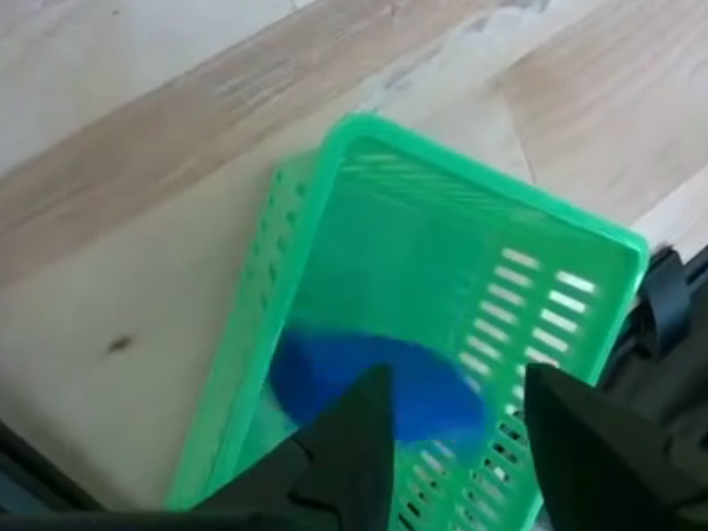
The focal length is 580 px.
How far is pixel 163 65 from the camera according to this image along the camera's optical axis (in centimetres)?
15.5

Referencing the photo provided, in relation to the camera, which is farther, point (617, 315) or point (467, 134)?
point (467, 134)

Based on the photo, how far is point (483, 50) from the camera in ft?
0.627

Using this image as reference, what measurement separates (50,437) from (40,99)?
95 mm

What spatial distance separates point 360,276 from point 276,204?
0.045 meters

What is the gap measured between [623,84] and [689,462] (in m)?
0.196

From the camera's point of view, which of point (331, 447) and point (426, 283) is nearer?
point (331, 447)

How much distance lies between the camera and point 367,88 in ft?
0.588

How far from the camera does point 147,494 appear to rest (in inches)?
7.61

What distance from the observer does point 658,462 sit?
0.063m

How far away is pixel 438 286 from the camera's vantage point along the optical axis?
0.686 ft

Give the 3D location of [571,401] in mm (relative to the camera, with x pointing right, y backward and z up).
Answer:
(32, -83, -20)

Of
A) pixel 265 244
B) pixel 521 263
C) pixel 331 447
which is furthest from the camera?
pixel 521 263

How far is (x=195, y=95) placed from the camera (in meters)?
0.160

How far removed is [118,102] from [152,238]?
0.122 feet

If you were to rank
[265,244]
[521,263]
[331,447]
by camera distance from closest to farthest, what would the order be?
[331,447], [265,244], [521,263]

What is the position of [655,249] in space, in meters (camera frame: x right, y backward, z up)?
(0.142, -0.262, 0.008)

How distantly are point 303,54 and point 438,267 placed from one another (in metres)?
0.085

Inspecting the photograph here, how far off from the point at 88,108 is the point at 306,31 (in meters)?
0.061

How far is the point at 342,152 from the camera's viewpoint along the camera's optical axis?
114mm

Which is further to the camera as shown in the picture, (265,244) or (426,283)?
(426,283)

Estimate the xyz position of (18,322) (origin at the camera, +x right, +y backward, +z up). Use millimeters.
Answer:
(-89, -161, -15)

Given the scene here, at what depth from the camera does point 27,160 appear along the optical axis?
149 millimetres
